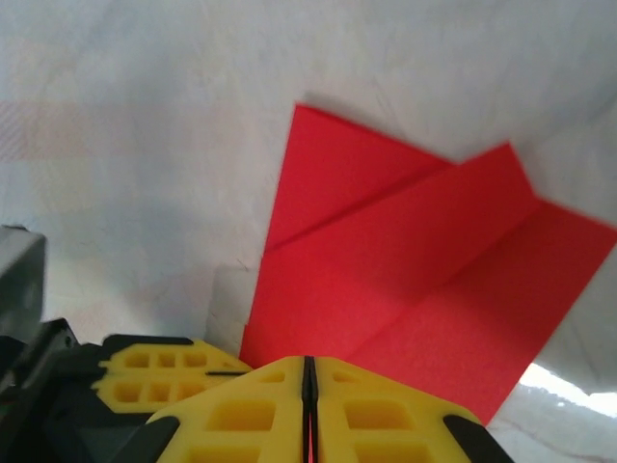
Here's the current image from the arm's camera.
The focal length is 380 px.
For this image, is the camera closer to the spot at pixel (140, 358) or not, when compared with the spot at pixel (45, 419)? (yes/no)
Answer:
no
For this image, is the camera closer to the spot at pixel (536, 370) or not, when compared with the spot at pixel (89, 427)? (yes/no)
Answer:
yes
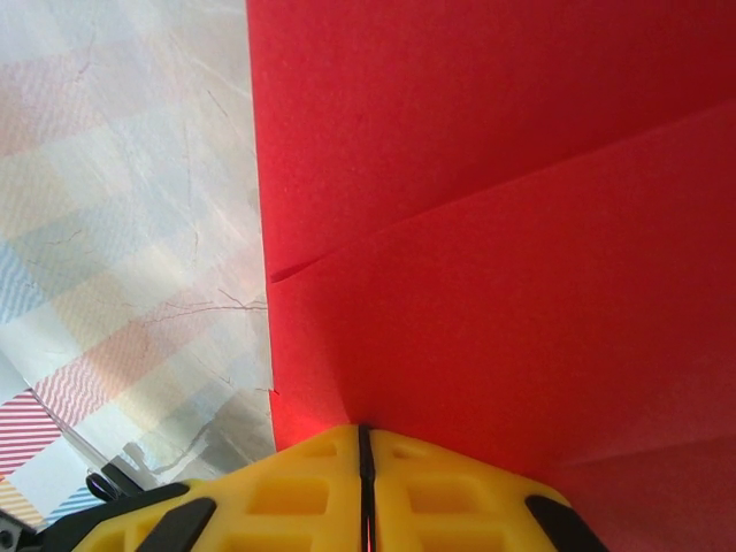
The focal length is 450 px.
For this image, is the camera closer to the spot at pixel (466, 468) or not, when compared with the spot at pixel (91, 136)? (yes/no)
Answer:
yes
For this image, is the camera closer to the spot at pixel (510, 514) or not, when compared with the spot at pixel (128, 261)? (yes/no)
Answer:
yes
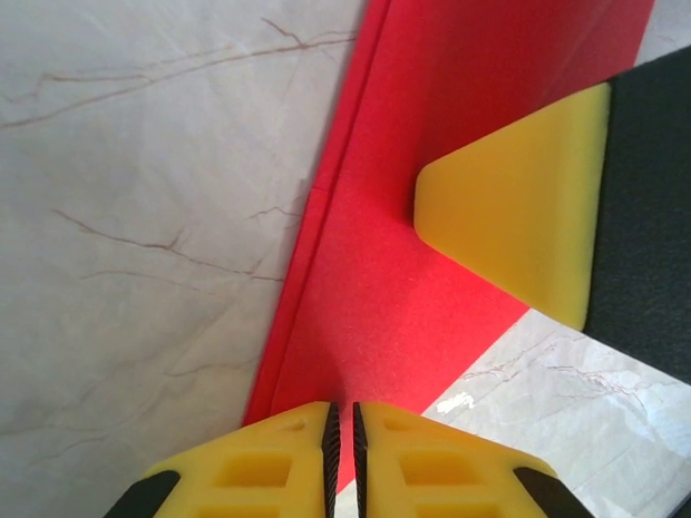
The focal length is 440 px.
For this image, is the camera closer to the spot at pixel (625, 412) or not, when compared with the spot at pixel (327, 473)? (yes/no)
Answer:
no
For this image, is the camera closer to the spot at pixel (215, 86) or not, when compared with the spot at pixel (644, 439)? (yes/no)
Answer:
yes
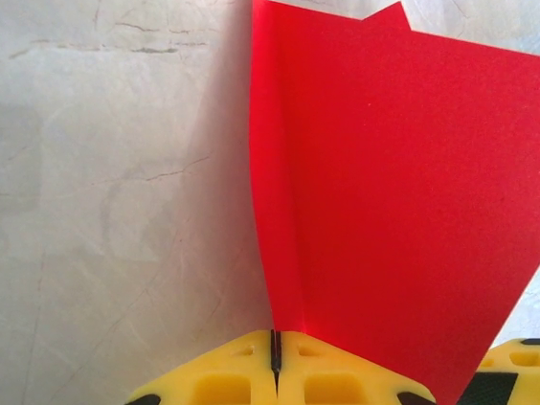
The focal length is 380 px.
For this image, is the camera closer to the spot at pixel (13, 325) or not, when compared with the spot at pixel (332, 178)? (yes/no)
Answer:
yes
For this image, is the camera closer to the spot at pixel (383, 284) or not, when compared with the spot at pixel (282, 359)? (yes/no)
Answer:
no
